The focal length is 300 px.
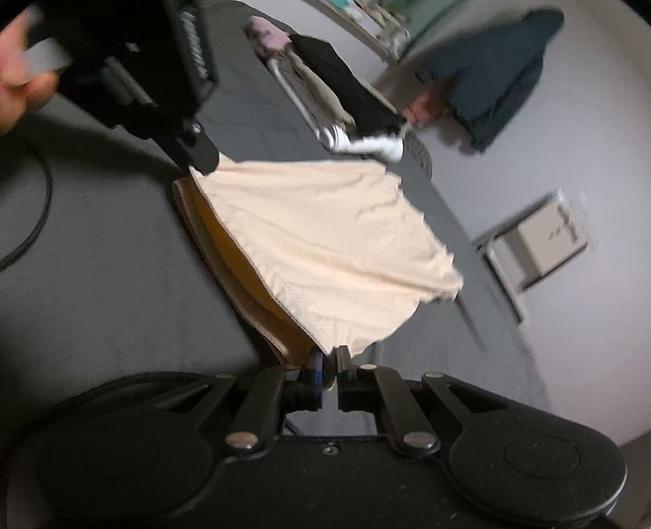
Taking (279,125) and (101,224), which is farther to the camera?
(279,125)

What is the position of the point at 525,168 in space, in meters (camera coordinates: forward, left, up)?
(1.335, -1.073, 0.639)

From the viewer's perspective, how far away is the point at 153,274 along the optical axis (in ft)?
0.475

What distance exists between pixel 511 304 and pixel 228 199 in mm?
1344

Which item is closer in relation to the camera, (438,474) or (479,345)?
(438,474)

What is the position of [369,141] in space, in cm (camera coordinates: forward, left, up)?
(41.5, -5.4, 21.3)

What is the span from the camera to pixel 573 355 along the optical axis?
1425 millimetres

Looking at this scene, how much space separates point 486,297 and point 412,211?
0.242m

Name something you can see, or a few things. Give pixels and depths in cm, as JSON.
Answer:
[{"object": "soft cream-coloured cloth garment", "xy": [325, 240], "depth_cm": 26.6}, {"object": "dark grey bed sheet", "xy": [101, 285], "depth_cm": 11.9}]

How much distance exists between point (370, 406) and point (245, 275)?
108mm

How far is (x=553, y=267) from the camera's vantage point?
135.6 cm

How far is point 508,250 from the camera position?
148.8 centimetres

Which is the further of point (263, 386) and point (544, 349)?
point (544, 349)

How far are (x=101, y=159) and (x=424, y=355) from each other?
1.085 feet

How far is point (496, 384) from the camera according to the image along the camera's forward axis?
15.53 inches

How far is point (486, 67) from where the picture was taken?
94.8 centimetres

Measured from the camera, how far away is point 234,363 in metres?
0.159

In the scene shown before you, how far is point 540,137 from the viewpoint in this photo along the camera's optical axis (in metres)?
1.222
